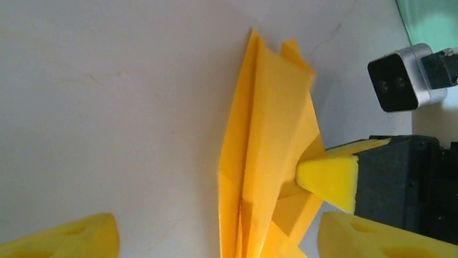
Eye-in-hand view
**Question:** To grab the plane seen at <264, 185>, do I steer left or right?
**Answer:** Right for the plane seen at <264, 185>.

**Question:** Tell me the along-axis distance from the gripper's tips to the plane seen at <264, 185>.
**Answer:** I'd say 76 millimetres.

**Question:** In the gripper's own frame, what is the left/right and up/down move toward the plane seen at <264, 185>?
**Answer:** It's 28 millimetres to the right and 45 millimetres down.

